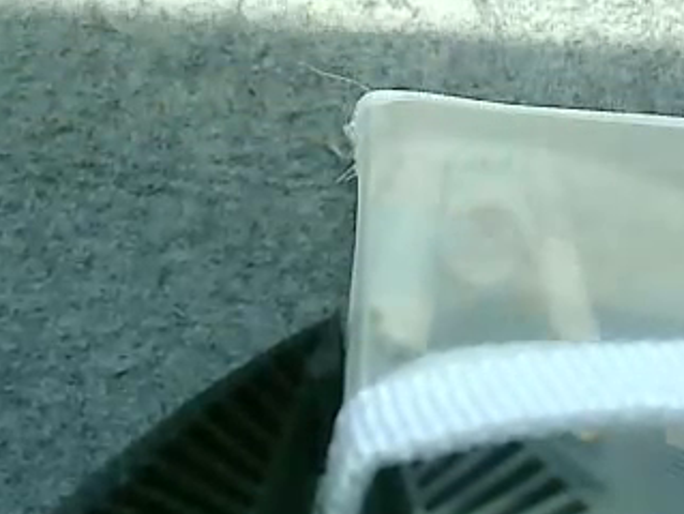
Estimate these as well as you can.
Input: Note to self: check how much farther the pouch seen at (655, 249) is from the camera than the spot at (556, 491). A rough figure will do.
Output: 161 millimetres
Input: Note to self: check how much farther the spot at (249, 328) is from the camera than the spot at (442, 444). A rough figure will do.
Output: 179 millimetres
Input: Depth reading at the spot at (13, 390)? A rough figure will do.
Output: 282 millimetres
Input: Depth reading at the spot at (631, 305)? A rough figure will do.
Output: 252 millimetres
Input: Please report the distance between the lens and the spot at (462, 225). A rough figure will do.
Output: 255 millimetres
Input: For this image, determine the depth of the spot at (614, 296). A rough figure will do.
Output: 252 millimetres
